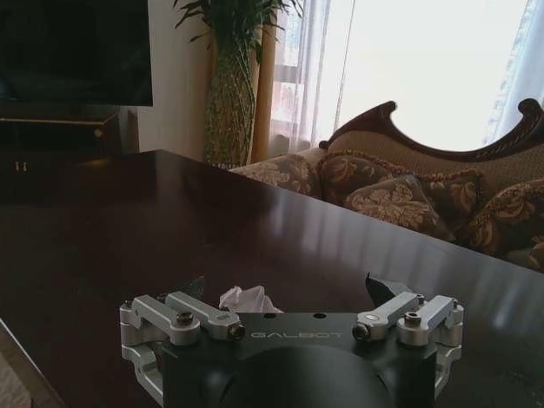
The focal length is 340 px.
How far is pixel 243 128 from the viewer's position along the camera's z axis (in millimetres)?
2127

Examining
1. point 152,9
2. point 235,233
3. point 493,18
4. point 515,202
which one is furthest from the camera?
point 152,9

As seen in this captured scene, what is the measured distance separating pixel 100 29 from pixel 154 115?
0.66 m

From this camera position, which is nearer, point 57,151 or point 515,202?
point 515,202

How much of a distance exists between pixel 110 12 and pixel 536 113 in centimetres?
220.2

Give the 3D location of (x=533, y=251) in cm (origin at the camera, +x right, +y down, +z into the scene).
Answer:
(82.3, 15.0, 106.7)

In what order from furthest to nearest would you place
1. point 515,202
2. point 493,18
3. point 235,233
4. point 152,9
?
point 152,9
point 493,18
point 515,202
point 235,233

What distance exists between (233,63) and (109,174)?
153.3 cm

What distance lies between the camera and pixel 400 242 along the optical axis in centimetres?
46.5

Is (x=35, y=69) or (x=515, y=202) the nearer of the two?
(x=515, y=202)

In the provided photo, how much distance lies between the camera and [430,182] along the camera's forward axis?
1.39 metres

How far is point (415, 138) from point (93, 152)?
6.591 ft

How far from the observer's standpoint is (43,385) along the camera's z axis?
23.2 centimetres

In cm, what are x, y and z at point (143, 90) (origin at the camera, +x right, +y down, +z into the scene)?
(-81.9, -72.6, 216.6)

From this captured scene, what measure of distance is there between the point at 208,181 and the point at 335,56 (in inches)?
77.79

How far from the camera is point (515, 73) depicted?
68.83 inches

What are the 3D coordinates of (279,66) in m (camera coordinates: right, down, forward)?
(0.057, -1.052, 2.595)

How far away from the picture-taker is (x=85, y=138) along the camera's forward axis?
81.43 inches

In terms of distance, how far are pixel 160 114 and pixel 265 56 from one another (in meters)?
0.90

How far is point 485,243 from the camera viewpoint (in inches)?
48.00

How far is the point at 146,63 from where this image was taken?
2106 mm

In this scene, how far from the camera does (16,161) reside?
6.587ft

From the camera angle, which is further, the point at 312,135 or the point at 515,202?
the point at 312,135
